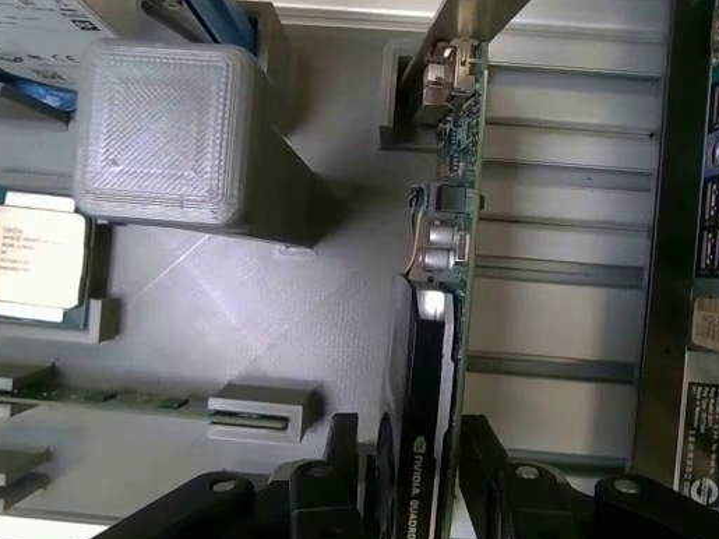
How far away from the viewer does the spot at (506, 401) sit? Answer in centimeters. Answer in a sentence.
The picture puts the spot at (506, 401) at a depth of 22.7 centimetres.
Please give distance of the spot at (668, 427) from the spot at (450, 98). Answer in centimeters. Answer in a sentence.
The spot at (450, 98) lies at a distance from the spot at (668, 427) of about 14.9 centimetres.
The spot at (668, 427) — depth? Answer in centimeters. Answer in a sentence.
Along the camera's viewing axis, the spot at (668, 427) is 20.5 centimetres out.
